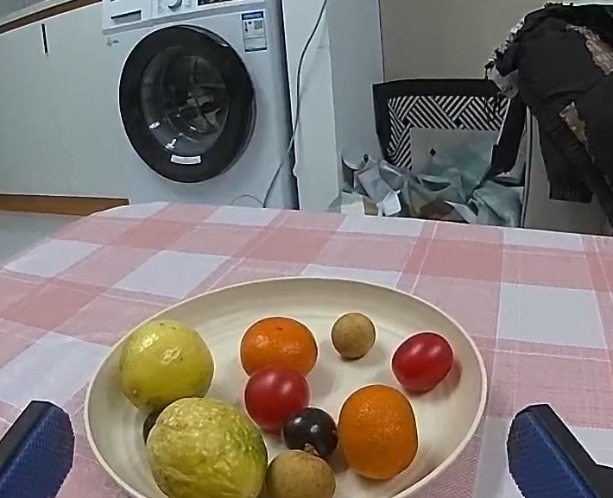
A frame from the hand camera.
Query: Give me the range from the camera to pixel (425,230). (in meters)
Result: Approx. 0.468 m.
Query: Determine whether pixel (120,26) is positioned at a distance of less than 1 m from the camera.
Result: No.
